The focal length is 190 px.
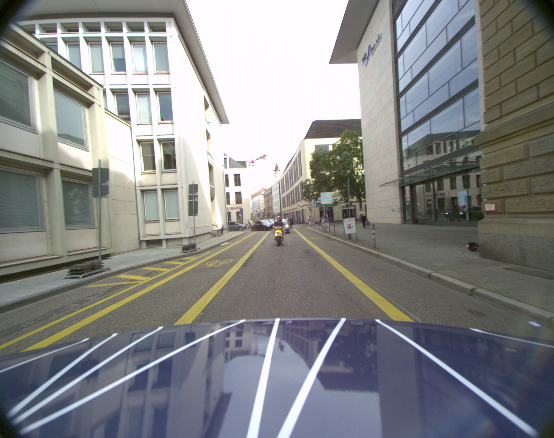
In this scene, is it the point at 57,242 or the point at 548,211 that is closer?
the point at 548,211

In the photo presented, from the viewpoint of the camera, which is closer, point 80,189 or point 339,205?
point 80,189

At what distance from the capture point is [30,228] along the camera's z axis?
290 inches

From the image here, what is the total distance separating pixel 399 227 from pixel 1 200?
21.2 m

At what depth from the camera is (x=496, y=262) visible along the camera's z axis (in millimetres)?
4861

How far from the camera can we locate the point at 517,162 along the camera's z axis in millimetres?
4357

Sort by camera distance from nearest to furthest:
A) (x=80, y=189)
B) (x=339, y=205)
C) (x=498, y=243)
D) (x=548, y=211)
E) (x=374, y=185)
(x=548, y=211)
(x=498, y=243)
(x=80, y=189)
(x=374, y=185)
(x=339, y=205)

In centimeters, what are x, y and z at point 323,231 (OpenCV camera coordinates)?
(408, 94, 1761)

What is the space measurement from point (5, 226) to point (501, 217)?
14880 millimetres

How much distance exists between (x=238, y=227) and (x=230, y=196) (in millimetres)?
10500

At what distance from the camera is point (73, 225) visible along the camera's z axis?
29.3 feet

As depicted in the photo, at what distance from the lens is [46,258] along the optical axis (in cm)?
747

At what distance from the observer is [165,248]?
12.6 m

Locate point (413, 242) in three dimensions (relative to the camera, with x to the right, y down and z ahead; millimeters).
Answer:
(6189, 976, 8916)

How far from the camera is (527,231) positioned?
13.8ft

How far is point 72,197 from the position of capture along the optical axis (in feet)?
29.4

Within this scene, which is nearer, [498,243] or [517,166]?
[517,166]

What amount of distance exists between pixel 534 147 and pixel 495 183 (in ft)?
3.09

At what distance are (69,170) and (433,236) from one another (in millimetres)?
17014

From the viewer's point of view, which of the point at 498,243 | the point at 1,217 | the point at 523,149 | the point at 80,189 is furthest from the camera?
the point at 80,189

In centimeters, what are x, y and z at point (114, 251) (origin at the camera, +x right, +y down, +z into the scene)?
(-850, 155, 1009)

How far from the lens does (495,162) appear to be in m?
4.78

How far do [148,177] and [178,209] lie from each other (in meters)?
2.80
